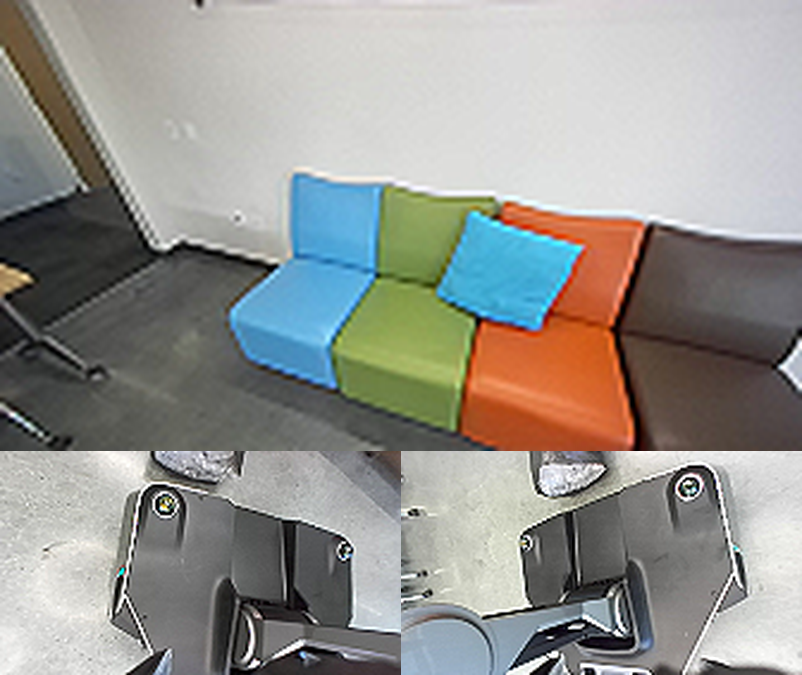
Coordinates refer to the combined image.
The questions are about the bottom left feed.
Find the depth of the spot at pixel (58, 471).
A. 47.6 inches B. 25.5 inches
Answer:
B. 25.5 inches
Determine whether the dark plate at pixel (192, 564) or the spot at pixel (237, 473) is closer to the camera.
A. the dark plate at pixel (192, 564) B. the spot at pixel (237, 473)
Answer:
A. the dark plate at pixel (192, 564)
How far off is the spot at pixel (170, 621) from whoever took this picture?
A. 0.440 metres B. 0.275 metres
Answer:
A. 0.440 metres
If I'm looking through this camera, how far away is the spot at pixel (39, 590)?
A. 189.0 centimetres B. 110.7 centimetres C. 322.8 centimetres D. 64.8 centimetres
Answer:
D. 64.8 centimetres
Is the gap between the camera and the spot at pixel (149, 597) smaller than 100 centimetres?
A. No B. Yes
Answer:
B. Yes
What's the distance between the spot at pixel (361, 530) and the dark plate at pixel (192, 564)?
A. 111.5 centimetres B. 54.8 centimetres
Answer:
A. 111.5 centimetres
